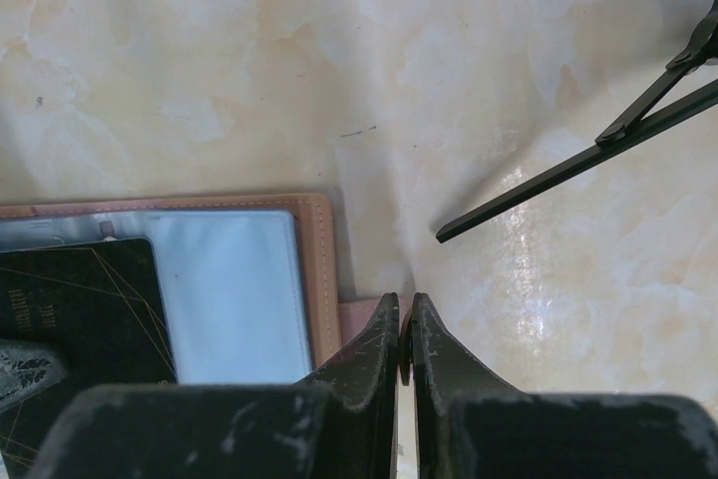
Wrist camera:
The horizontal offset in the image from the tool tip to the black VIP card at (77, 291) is 11 cm left.
